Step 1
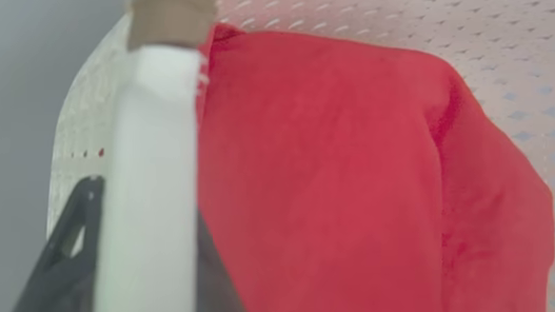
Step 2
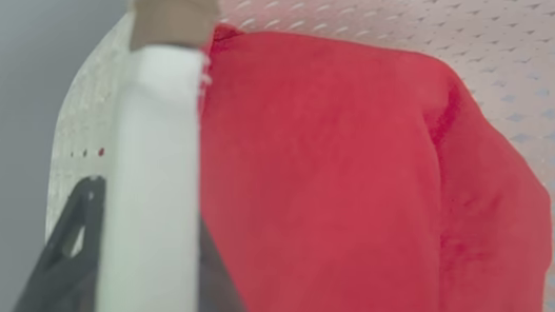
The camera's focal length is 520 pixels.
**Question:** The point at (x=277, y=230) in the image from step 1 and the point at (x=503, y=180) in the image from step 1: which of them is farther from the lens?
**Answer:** The point at (x=503, y=180) in the image from step 1, it's more distant.

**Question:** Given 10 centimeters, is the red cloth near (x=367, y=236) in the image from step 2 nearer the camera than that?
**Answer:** nope

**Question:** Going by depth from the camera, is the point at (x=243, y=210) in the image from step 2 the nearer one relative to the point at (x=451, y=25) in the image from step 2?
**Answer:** yep

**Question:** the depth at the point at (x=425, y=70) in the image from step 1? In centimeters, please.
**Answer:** It's roughly 24.7 centimeters from the lens.

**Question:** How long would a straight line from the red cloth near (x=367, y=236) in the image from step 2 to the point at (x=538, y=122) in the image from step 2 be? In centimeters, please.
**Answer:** I get 13.1 centimeters.

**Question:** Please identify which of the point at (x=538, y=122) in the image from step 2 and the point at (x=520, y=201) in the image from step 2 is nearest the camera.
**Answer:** The point at (x=520, y=201) in the image from step 2 is closer to the camera.

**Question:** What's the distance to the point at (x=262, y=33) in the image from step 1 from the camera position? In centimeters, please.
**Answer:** The point at (x=262, y=33) in the image from step 1 sits about 22.8 centimeters away.

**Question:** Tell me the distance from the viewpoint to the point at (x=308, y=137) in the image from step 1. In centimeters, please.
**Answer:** Roughly 21.9 centimeters from the viewpoint.

